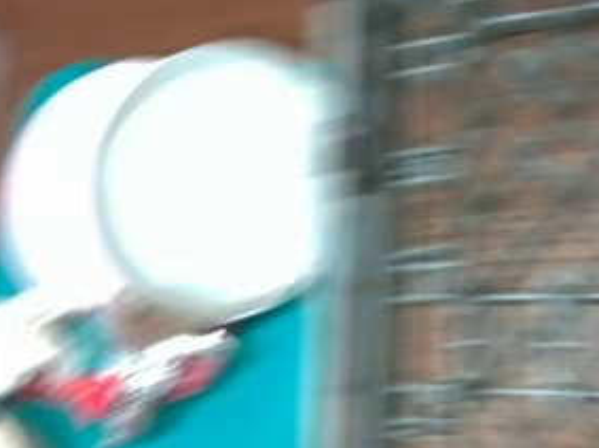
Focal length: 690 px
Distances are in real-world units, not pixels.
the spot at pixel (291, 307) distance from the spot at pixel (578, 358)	18.4cm
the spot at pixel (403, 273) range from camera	41.0cm
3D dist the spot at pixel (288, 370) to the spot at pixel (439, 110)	19.1cm
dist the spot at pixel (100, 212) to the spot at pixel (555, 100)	30.6cm
